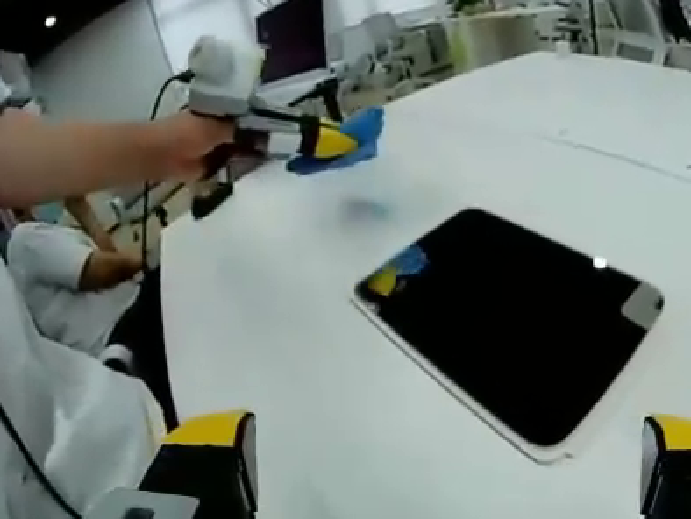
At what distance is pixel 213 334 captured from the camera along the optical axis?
377 millimetres

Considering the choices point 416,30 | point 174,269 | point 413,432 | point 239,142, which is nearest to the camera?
point 413,432

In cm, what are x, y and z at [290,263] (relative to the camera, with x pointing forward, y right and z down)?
(42.5, -6.4, 0.5)

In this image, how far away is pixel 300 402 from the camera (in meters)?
0.267

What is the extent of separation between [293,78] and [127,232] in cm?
245.1

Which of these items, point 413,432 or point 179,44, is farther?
point 179,44

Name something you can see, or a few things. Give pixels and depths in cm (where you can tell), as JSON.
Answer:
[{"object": "mirror", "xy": [516, 318]}, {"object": "cloth", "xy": [367, 130], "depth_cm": 38.0}]

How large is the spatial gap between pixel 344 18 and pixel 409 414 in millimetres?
4811

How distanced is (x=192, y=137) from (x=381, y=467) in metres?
0.326

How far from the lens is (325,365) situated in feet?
0.942

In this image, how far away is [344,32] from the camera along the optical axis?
3.769 m

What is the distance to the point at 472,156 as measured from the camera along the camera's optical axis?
0.473 m

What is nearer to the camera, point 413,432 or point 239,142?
point 413,432

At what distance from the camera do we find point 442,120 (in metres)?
0.633

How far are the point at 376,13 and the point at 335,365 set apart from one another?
4.907 meters

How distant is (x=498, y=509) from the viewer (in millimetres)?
155

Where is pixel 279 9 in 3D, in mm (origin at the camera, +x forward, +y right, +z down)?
(826, -218, -661)

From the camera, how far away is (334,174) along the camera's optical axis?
58.7 centimetres
